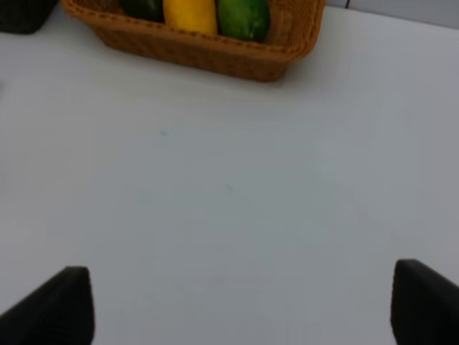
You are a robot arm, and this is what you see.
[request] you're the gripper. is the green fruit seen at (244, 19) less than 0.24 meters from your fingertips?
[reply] Nope
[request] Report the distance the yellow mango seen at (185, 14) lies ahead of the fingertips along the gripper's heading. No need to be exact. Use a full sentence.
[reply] Measured along the approach axis, the fingertips are short of the yellow mango seen at (185, 14) by 0.43 meters.
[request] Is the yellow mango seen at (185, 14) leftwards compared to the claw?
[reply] Yep
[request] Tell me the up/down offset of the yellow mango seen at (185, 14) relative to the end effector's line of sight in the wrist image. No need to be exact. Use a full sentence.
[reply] In gripper coordinates, the vertical delta from the gripper's pointing axis to the yellow mango seen at (185, 14) is 0.05 meters up.
